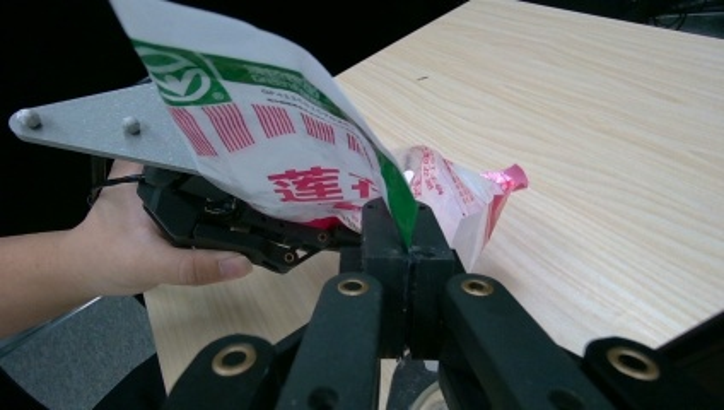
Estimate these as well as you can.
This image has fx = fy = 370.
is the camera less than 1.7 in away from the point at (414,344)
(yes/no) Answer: no
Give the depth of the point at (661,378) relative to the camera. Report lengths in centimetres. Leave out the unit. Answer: 5.2
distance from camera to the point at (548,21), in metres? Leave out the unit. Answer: 0.471
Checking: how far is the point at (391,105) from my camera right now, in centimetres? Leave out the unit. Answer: 43.4
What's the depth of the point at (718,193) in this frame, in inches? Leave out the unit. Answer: 10.3
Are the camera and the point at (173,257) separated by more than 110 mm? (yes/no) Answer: yes
